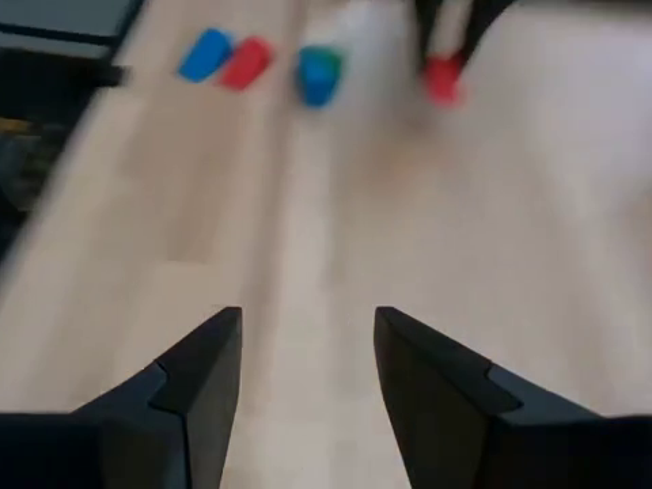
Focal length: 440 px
[request] Along the approach vector, what's the offset from the TCP to the red block near (x=250, y=61)?
[A] 19.2 cm
[B] 37.7 cm
[C] 144.8 cm
[D] 73.9 cm
[reply] B
[request] Wrist camera view: which way, up or down, to aim the gripper at the red block near (x=250, y=61)?
[A] up
[B] down
[reply] A
[request] Is the red block near (x=250, y=61) further left than the gripper is?
[A] No
[B] Yes
[reply] B
